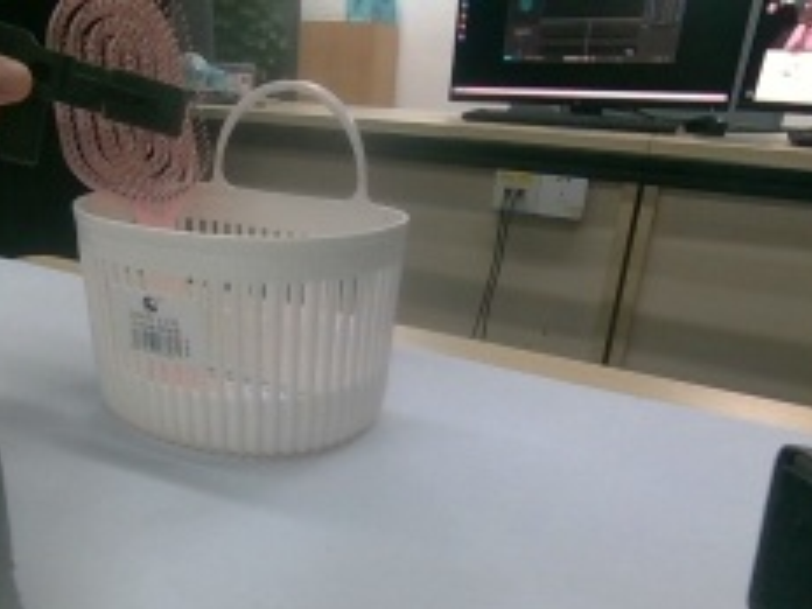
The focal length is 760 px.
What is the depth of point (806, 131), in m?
1.439
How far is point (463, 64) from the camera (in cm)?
178.4
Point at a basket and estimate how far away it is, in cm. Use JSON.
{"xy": [243, 295], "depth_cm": 30.8}
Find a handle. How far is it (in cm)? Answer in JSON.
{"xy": [292, 85], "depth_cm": 36.9}
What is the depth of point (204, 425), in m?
0.336
